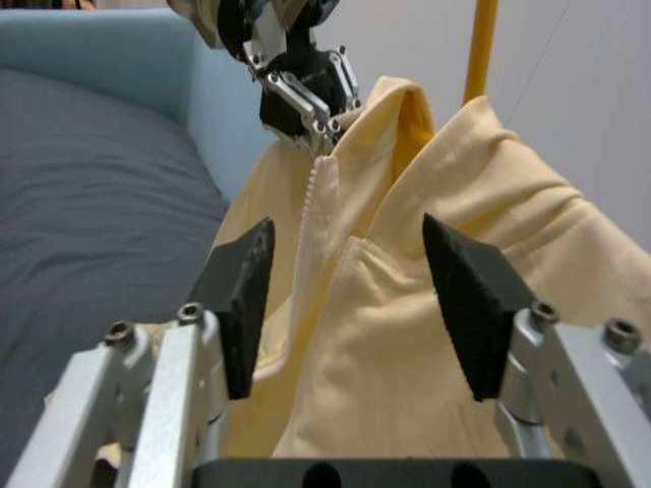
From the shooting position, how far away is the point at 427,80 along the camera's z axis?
67.4 cm

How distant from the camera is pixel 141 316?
64.1cm

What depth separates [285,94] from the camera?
10.44 inches

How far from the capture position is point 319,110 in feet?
0.87

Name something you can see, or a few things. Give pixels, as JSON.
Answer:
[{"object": "orange hook", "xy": [480, 46]}]

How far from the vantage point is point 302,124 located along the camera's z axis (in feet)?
0.90

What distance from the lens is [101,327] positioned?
0.59 metres

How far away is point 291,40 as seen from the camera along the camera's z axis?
0.28 m

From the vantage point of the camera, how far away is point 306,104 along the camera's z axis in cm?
26.3
